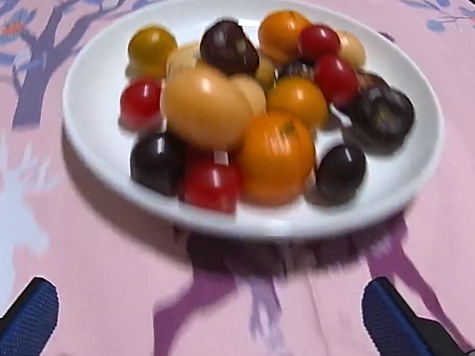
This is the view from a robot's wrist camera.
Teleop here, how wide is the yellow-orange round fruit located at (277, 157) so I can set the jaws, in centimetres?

Around 3.9 cm

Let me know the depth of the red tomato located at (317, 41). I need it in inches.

Around 9.4 in

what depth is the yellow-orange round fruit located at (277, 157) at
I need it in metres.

Around 0.179 m

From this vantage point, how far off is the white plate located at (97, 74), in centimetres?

Around 25.4 cm

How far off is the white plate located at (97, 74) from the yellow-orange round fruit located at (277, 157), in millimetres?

Around 149 mm

